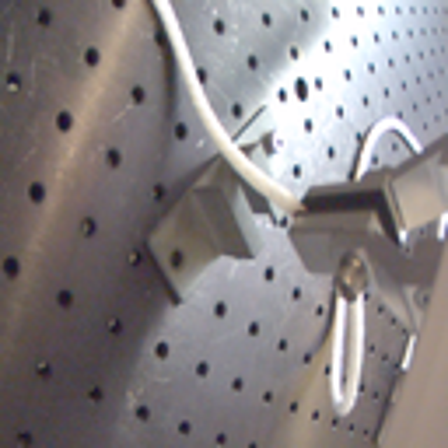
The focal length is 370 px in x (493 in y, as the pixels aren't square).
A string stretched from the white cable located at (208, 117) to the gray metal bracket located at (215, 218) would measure 35 mm.
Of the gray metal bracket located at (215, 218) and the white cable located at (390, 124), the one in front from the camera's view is the gray metal bracket.
